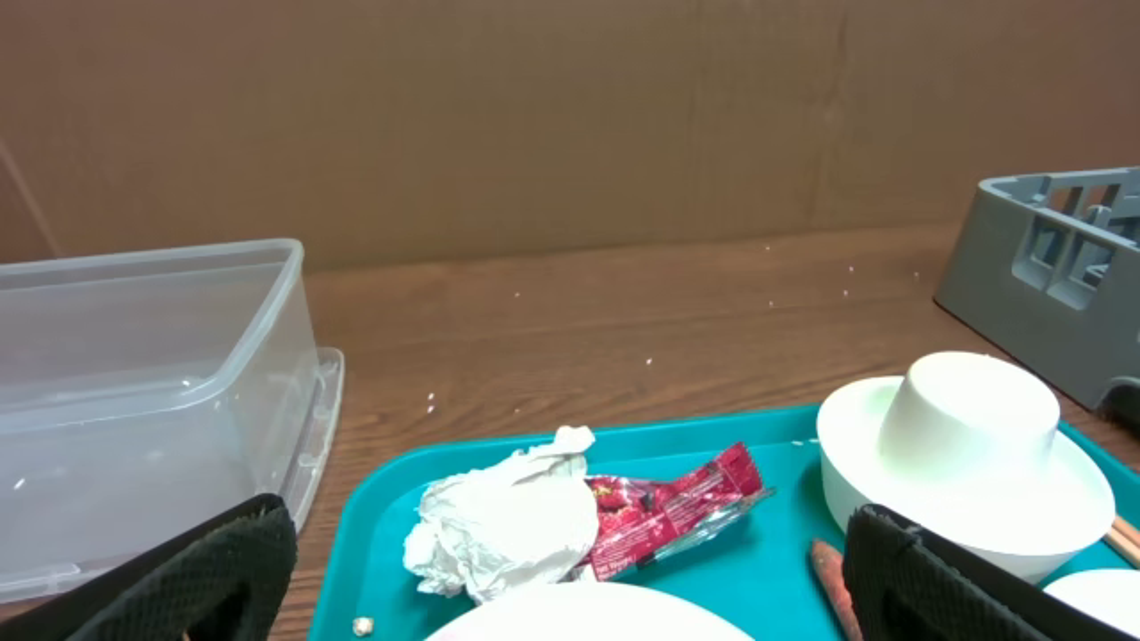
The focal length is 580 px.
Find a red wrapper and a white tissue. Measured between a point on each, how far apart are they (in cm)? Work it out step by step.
Red wrapper: at (659, 517), depth: about 28.0 cm
White tissue: at (504, 533), depth: about 25.2 cm
Gap in the image plane: about 7.2 cm
Depth gap = 28.0 - 25.2 = 2.8 cm
Total distance = sqrt(gap in the image plane^2 + depth gap^2) = sqrt(7.2^2 + 2.8^2) = 7.7 cm
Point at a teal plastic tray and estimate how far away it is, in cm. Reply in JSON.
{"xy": [741, 576], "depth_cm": 27.1}
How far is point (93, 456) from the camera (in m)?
0.24
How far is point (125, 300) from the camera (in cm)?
38.9
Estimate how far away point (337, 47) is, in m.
0.50
